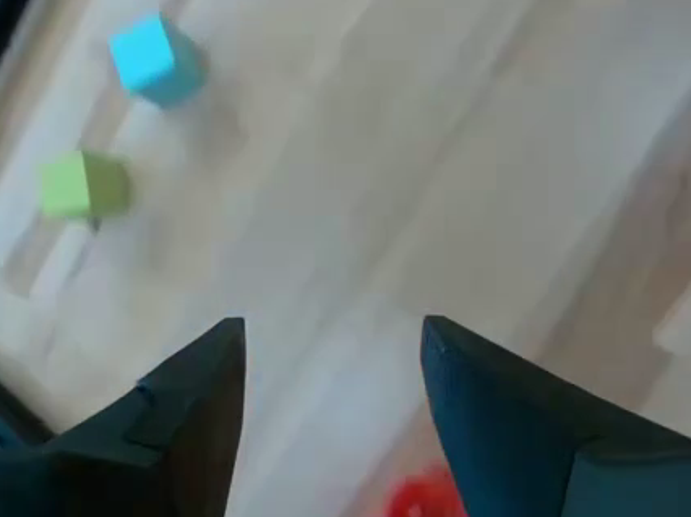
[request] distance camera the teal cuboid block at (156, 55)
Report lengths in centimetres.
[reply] 24.6cm.
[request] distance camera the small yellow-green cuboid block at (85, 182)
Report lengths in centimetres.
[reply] 25.9cm.
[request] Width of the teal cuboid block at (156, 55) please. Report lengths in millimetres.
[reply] 39mm.
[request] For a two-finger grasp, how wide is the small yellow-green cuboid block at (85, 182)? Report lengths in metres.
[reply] 0.043m.
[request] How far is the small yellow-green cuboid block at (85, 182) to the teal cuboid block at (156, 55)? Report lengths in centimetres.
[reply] 7.0cm.
